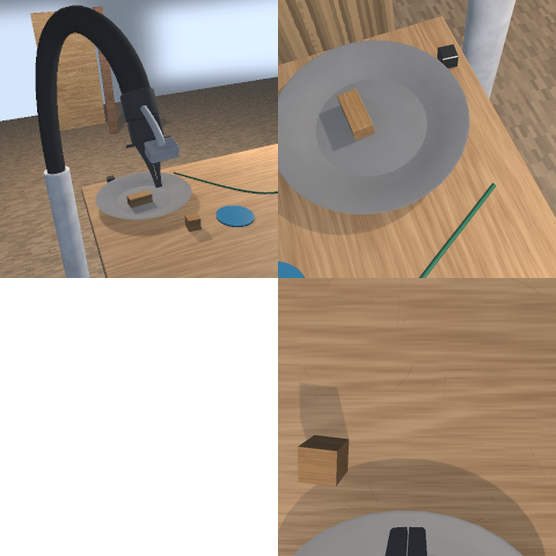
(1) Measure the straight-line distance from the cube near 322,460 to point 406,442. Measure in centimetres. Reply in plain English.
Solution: The real-world distance between the cube near 322,460 and point 406,442 is approximately 6.8 cm.
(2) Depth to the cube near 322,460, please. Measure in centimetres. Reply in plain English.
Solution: The estimated depth of the cube near 322,460 from the camera is 22.3 cm.
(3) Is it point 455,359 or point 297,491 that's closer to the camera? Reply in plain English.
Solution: Comparing how far point 455,359 and point 297,491 are from the camera, the nearer is point 455,359.
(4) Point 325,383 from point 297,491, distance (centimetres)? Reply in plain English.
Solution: The distance of point 325,383 from point 297,491 is about 10.4 cm.
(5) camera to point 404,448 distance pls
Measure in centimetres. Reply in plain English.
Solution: Point 404,448 appears at a camera distance of 24.8 cm.
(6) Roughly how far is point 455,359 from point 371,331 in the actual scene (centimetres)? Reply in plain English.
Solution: Between point 455,359 and point 371,331, the distance is 6.9 cm.
